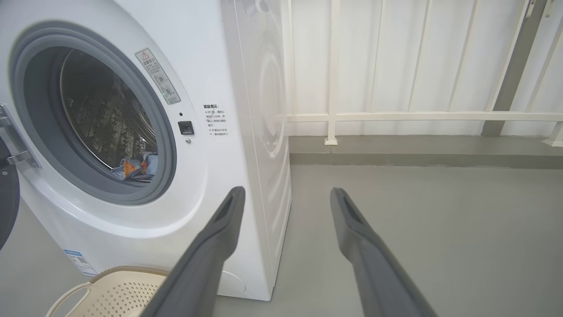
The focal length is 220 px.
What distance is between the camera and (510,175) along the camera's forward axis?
2.774 feet

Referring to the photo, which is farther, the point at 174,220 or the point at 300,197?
the point at 300,197

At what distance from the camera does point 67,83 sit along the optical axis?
0.438 meters

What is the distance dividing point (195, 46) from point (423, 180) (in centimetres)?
98.0

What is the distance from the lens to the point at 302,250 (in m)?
0.641

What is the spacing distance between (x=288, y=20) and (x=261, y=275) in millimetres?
919

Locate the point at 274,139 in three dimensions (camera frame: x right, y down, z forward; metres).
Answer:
(-0.007, -0.046, 0.499)

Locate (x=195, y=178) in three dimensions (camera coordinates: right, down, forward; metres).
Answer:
(-0.146, 0.035, 0.383)

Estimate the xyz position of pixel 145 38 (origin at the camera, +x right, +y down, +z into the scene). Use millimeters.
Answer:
(-176, -163, 283)

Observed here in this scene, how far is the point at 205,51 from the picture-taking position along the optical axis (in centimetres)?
26.5

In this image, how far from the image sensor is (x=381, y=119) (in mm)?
1041

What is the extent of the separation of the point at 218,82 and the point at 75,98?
432 millimetres

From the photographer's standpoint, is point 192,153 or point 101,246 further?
point 101,246

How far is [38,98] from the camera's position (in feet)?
1.282

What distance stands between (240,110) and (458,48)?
1.101m

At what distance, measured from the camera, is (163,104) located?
0.329 meters

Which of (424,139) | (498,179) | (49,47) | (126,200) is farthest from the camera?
(424,139)

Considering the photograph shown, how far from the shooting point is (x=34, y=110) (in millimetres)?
393

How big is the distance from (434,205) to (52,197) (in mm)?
1111

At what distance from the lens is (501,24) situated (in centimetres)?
82.1

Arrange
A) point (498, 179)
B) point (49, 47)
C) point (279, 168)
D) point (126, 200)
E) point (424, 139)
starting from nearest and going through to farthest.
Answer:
point (49, 47) < point (126, 200) < point (279, 168) < point (498, 179) < point (424, 139)

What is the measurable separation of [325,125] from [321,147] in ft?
0.389

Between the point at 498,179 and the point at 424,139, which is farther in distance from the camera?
the point at 424,139
